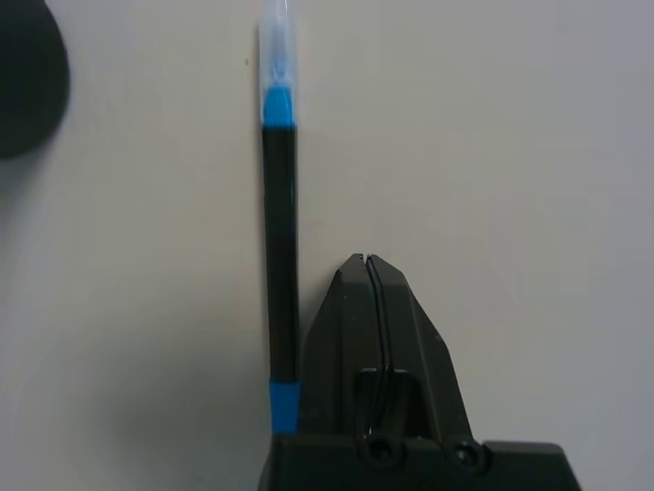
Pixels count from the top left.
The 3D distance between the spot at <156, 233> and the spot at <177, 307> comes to three centimetres.
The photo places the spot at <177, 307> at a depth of fifteen centimetres.
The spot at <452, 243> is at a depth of fourteen centimetres.
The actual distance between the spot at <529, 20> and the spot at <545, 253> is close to seven centimetres.
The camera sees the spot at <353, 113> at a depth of thirteen centimetres.
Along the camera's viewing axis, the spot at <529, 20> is twelve centimetres out.
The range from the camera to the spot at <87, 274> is fifteen centimetres.
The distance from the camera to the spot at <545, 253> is fourteen centimetres.
